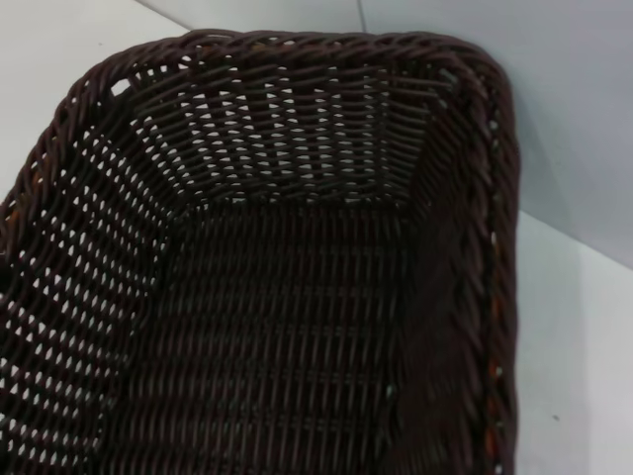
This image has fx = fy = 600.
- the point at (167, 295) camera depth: 41 cm
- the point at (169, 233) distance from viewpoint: 42 cm
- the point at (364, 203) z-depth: 41 cm
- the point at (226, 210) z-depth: 43 cm
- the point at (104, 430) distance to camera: 37 cm
